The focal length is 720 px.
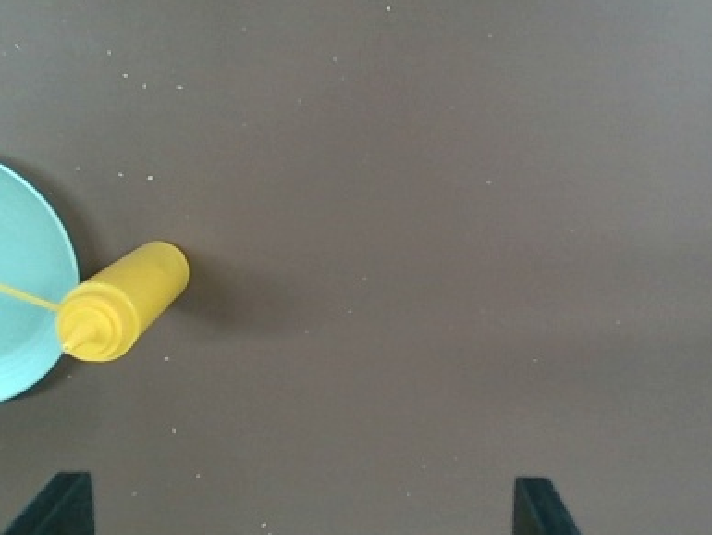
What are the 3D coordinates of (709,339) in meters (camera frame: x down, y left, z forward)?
(0.056, -0.276, 0.559)

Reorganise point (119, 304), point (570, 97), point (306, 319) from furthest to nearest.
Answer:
point (306, 319) > point (570, 97) > point (119, 304)

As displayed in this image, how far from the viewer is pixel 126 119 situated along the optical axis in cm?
52.9

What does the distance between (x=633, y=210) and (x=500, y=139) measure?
11.5 centimetres

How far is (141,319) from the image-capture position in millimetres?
436

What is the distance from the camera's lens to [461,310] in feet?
1.823

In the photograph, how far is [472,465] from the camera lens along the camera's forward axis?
58.3 centimetres

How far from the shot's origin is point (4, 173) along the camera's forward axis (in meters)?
0.514

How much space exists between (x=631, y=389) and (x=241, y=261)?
32.2cm

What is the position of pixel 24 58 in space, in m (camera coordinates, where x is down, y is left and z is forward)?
(-0.154, 0.245, 0.520)

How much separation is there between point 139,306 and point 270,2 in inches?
9.36

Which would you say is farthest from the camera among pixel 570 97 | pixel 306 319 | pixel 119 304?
pixel 306 319

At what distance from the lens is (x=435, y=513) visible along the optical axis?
0.592m

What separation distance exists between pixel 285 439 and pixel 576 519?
246mm

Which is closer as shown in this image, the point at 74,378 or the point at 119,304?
the point at 119,304

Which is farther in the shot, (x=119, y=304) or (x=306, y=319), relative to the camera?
(x=306, y=319)

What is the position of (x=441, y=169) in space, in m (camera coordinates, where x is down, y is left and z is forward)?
(-0.073, -0.064, 0.533)

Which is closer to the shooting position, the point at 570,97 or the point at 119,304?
the point at 119,304

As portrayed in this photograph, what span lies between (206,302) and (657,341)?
1.157 ft

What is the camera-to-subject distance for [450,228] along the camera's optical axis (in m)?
0.543

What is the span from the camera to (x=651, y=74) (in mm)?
517

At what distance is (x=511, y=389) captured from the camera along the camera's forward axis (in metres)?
0.569

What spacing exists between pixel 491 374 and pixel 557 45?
255 millimetres
